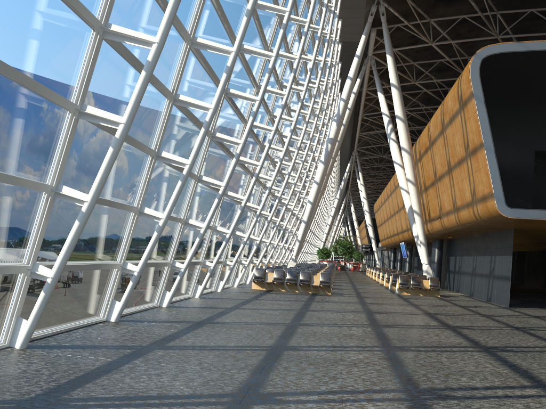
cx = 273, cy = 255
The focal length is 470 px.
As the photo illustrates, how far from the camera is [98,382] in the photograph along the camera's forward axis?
502 cm

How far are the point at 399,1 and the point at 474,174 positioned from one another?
17.2 m

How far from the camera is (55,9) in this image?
541 cm

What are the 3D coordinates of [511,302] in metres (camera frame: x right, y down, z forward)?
(10.57, 2.08, 20.87)

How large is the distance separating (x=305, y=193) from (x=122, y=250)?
63.5ft

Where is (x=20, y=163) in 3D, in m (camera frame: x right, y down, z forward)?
(-3.03, -1.10, 5.64)

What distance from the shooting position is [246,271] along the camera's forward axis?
22374mm

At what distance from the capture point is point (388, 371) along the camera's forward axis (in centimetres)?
632

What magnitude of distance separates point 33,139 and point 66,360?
274 cm

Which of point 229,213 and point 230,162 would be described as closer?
point 230,162

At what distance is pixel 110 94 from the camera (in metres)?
6.98

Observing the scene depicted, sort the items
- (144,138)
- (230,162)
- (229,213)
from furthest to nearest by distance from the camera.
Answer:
(229,213), (230,162), (144,138)

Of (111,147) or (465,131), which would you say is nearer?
(111,147)

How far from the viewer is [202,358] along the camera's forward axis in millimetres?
6395

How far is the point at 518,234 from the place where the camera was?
2066cm

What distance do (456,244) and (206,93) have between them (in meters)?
20.2

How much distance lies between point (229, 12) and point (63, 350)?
26.2ft

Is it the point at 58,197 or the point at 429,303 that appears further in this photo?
the point at 429,303

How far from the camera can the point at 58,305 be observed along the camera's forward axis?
745cm

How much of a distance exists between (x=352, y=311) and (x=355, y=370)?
721cm

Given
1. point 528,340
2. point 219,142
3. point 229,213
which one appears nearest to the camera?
point 528,340

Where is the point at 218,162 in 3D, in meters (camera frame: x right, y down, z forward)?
(-1.51, -2.58, 12.99)

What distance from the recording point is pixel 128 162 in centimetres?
814
